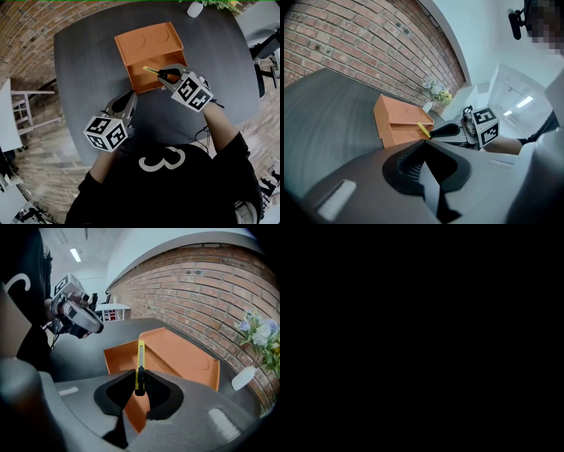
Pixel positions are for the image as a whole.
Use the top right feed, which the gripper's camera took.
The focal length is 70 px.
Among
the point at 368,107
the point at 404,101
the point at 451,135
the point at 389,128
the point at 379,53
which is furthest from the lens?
the point at 404,101

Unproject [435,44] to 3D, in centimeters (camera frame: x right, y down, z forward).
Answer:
(9.9, -55.3, 45.5)

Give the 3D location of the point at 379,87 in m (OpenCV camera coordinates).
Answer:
(-0.315, -0.166, 0.449)

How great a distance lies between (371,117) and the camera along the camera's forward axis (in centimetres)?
23.1

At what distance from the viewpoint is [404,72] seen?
0.486 m

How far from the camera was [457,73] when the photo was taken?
0.813 metres

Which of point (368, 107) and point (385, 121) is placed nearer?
point (385, 121)

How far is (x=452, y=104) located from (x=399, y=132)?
1.042 meters

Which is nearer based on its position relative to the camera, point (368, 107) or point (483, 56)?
point (368, 107)

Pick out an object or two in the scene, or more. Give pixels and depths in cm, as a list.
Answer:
- box (397, 126): 23.9 cm
- knife (423, 130): 20.5 cm

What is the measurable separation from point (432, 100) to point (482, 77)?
95.3cm

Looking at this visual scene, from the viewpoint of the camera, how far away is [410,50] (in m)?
0.405

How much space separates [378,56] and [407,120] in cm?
43.0

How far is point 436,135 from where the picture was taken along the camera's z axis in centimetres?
21.2

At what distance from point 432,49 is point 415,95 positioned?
17.07 inches

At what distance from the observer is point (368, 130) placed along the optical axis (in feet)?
0.602

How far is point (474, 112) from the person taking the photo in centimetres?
19.1

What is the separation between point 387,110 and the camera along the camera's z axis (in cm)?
18.8
